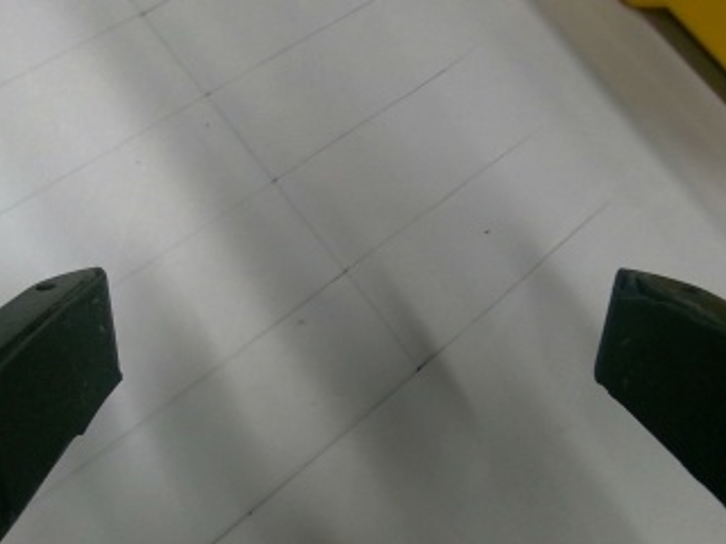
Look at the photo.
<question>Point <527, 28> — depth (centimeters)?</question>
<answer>Relative to the camera, point <527, 28> sits at a depth of 15.8 centimeters.</answer>
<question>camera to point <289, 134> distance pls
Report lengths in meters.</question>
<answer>Point <289, 134> sits 0.131 meters from the camera.</answer>
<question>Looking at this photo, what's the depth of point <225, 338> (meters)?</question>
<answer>Point <225, 338> has a depth from the camera of 0.114 meters.</answer>
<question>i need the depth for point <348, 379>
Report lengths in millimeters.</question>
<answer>Relative to the camera, point <348, 379> sits at a depth of 119 millimeters.</answer>
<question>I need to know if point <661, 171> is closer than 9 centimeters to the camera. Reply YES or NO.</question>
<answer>NO</answer>
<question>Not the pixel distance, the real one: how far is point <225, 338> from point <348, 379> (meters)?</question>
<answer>The straight-line distance between point <225, 338> and point <348, 379> is 0.031 meters.</answer>
